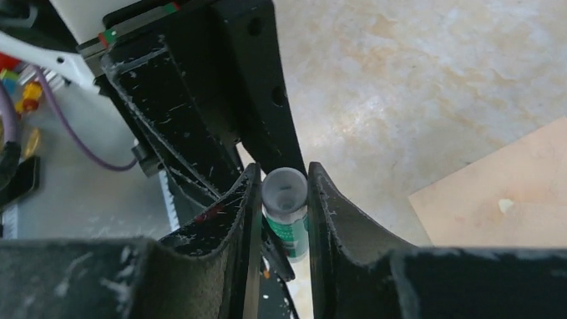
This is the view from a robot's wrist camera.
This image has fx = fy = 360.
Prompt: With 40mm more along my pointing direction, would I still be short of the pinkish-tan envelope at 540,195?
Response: yes

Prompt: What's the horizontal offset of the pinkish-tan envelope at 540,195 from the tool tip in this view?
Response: Relative to the jaws, the side-to-side position of the pinkish-tan envelope at 540,195 is 220mm to the right.

